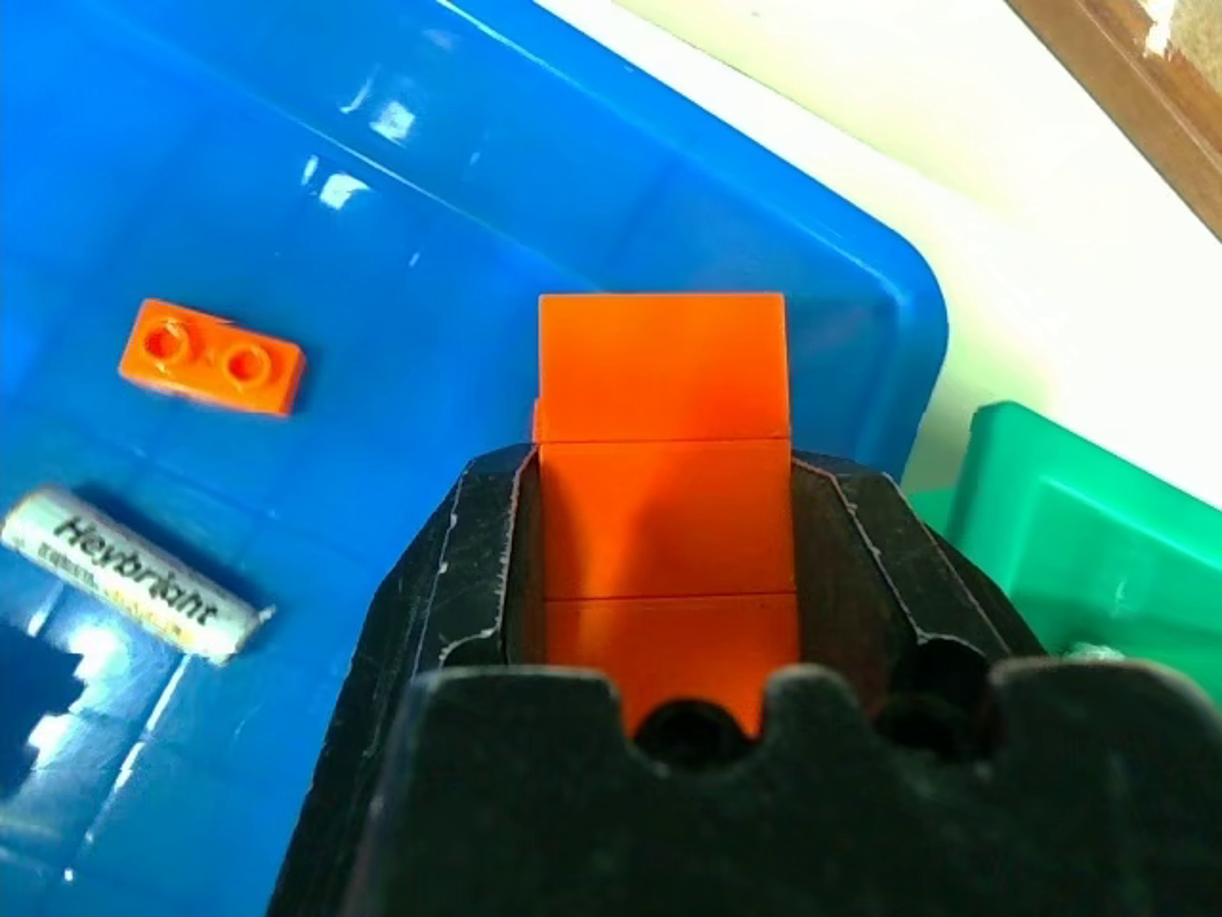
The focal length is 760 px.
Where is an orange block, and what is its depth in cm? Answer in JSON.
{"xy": [184, 352], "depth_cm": 14.6}
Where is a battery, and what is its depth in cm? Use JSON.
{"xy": [58, 530], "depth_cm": 13.7}
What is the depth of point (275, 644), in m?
0.151
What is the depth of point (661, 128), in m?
0.174
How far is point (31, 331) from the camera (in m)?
0.147
